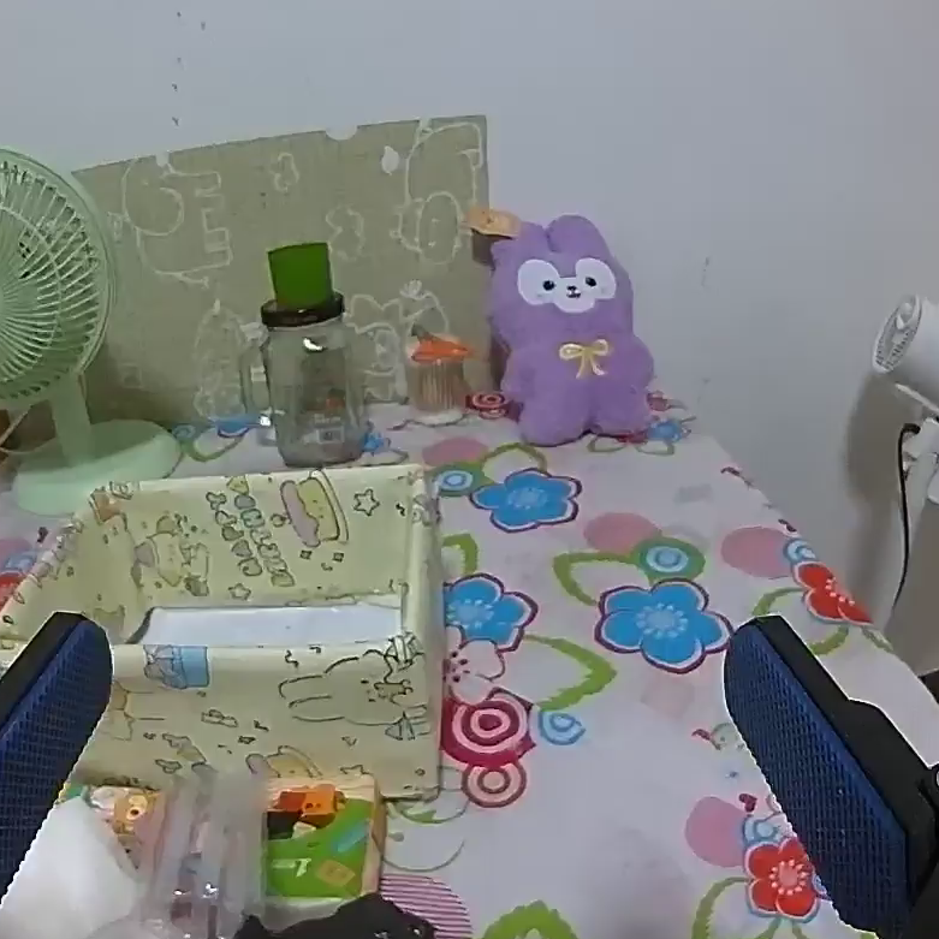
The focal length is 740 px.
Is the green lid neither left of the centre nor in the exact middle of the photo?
no
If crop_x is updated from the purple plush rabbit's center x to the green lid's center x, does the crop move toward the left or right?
left
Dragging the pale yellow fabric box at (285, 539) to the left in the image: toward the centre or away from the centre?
away from the centre
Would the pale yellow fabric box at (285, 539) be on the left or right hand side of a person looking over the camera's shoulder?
left
